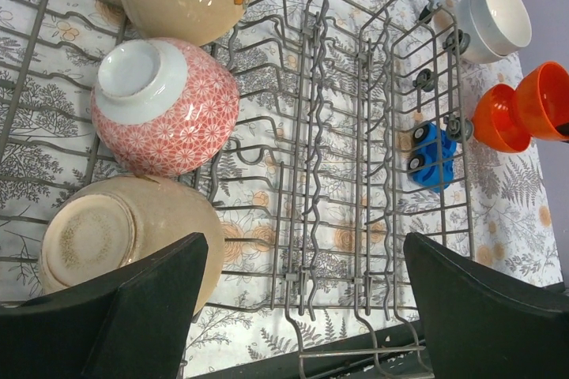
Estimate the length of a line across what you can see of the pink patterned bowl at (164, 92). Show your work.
Real size: about 10.2 cm
Edges: (91, 101), (237, 113)
Size in the image = sqrt((237 - 91)^2 + (113 - 101)^2) = 146 px
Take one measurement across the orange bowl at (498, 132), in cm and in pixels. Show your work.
Real size: about 9.7 cm
Edges: (486, 92), (508, 152)
Size in the image = sqrt((508 - 486)^2 + (152 - 92)^2) = 64 px
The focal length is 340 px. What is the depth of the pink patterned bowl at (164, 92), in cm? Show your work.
Distance from the camera = focal length * real size / size in the image = 340 * 10.2 / 146 = 23.8 cm
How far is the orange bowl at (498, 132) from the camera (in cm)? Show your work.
Distance from the camera = focal length * real size / size in the image = 340 * 9.7 / 64 = 51.5 cm
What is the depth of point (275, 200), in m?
0.358
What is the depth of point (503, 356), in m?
0.075
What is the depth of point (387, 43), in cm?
49.8
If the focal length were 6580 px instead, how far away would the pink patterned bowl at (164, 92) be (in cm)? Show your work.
Distance from the camera = focal length * real size / size in the image = 6580 * 10.2 / 146 = 459.7 cm
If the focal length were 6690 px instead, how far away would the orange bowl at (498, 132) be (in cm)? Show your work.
Distance from the camera = focal length * real size / size in the image = 6690 * 9.7 / 64 = 1014.0 cm
